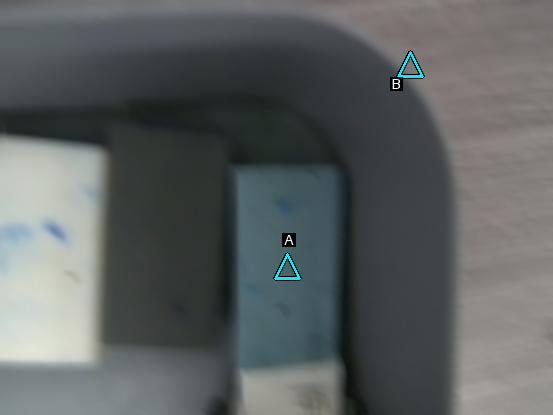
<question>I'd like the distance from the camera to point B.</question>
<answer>0.090 m.</answer>
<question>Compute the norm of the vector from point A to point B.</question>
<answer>0.055 m.</answer>
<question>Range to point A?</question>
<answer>0.088 m.</answer>
